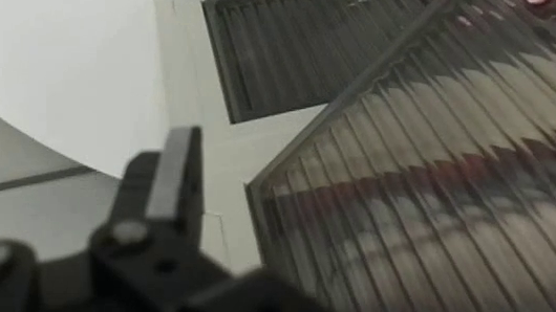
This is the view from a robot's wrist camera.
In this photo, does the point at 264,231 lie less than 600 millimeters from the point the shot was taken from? Yes
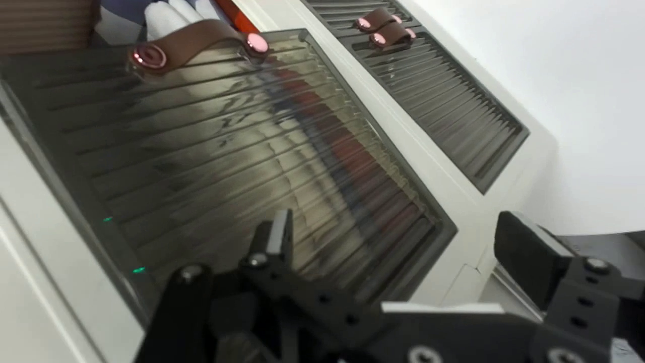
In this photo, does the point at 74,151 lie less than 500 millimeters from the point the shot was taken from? Yes
